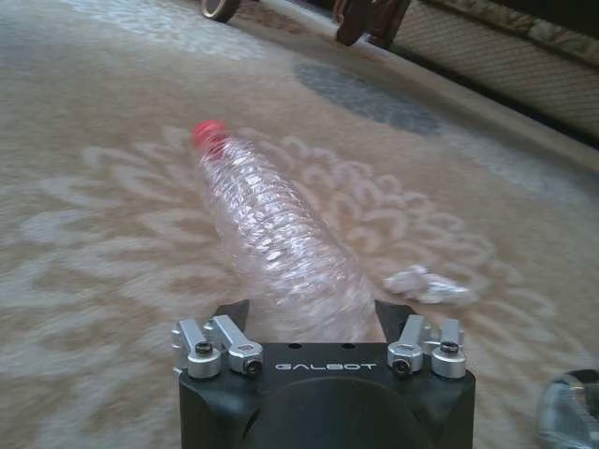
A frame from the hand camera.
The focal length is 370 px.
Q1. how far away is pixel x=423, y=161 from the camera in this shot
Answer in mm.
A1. approximately 588 millimeters

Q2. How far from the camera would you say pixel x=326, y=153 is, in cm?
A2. approximately 47.2 centimeters

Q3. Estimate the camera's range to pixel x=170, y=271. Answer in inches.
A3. approximately 9.1 inches

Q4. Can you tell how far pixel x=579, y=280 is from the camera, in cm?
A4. approximately 42.4 centimeters

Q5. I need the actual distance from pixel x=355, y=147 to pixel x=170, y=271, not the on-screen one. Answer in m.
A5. approximately 0.371 meters

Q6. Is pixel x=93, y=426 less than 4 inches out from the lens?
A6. no

